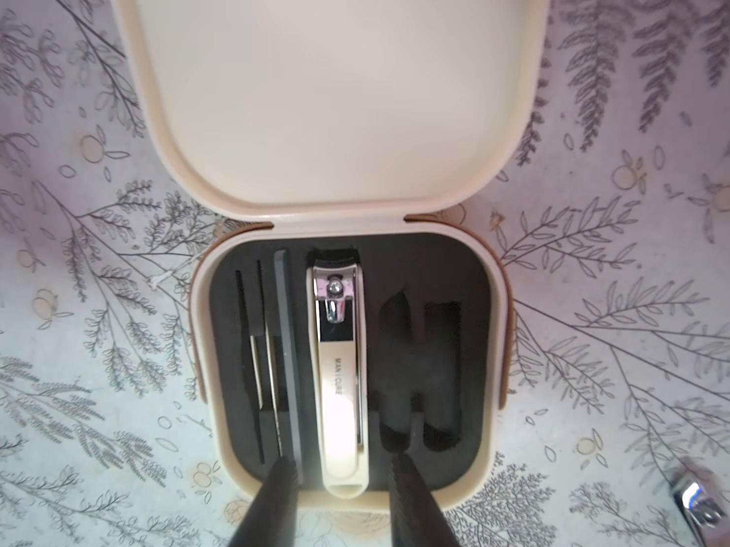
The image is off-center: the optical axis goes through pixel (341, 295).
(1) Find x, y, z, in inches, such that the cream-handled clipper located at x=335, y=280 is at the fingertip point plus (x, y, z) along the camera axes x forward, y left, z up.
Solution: [0.6, 0.1, 2.1]
